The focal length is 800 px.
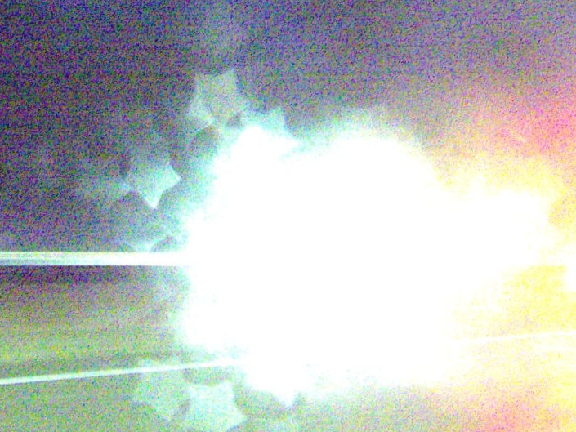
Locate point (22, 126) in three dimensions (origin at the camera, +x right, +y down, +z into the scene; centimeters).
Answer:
(-1437, -478, 4204)

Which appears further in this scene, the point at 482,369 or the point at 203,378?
the point at 482,369

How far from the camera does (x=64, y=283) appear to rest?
10.1m

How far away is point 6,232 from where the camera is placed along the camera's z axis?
38634 millimetres

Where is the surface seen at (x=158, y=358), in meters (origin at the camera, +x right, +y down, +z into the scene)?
(-1.58, 1.67, 9.64)

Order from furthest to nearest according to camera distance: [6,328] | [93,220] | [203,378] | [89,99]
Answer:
[93,220]
[89,99]
[6,328]
[203,378]

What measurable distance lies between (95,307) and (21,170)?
1346 inches

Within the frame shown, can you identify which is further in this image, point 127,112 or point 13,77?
point 127,112

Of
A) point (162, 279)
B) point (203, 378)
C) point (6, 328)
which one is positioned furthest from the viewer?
point (162, 279)

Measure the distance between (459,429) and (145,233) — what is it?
40.5 m

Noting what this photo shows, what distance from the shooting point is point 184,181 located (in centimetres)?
5100

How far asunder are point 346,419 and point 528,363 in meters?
4.30

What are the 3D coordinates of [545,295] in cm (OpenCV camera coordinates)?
(338, 104, 1200)

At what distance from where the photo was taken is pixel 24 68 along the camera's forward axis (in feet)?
137

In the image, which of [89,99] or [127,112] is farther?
[127,112]

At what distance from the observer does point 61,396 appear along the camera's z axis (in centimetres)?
725

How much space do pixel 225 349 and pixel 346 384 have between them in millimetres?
2526

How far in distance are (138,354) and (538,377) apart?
469 centimetres

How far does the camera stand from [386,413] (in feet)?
24.3

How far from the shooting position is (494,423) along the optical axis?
7.28 meters

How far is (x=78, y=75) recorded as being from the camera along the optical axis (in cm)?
4068

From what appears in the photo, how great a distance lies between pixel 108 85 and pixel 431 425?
4207cm

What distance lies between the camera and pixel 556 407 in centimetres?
815
